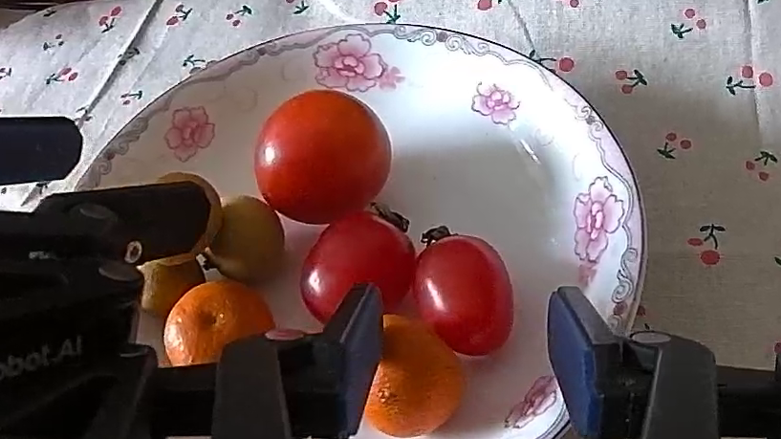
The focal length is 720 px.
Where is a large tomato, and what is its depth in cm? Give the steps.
Pixel: (369, 248)
Edge pixels: (302, 274), (414, 252)
Span in pixels = √((414 − 302)² + (274 − 252)²) = 114 px
Actual span ≈ 3.3 cm
Depth = focal length × actual span ÷ span in pixels = 720 × 3.3 ÷ 114 = 20.8 cm
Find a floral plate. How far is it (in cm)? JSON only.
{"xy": [502, 152], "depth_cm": 24.1}
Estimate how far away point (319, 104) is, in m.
0.219
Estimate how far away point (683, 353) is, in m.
0.091
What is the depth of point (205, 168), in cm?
24.9
